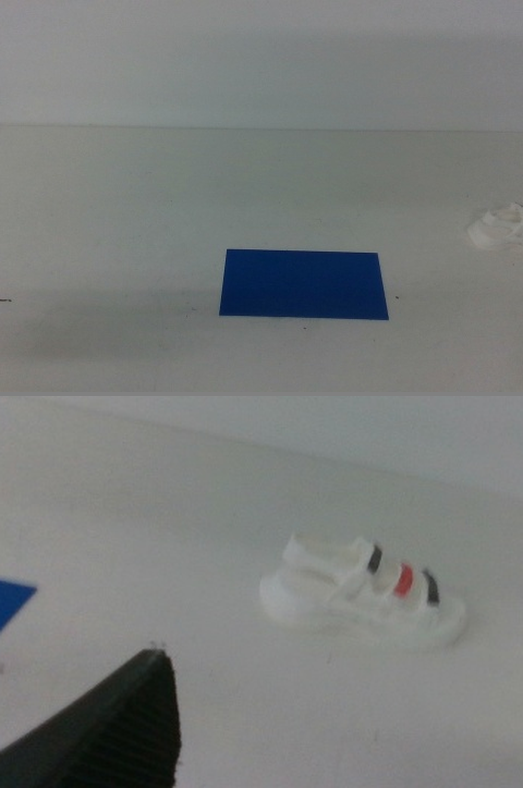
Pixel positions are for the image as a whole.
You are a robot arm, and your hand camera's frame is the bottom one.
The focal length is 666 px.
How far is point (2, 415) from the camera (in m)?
0.589
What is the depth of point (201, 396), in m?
0.623
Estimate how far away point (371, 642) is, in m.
0.405
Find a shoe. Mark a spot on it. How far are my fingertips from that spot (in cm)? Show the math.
Where the fingertips would meet: pixel (378, 705), depth ≈ 11.9 cm
Shoe: pixel (362, 596), depth ≈ 40.9 cm
Forward = object depth − fingertip depth = 40.9 − 11.9 = 29.0 cm
Right of the fingertips ≈ 0.8 cm
Down from the fingertips ≈ 1.2 cm
Straight-line distance = √(forward² + right² + down²) = √(29.0² + 0.8² + 1.2²) = 29.0 cm
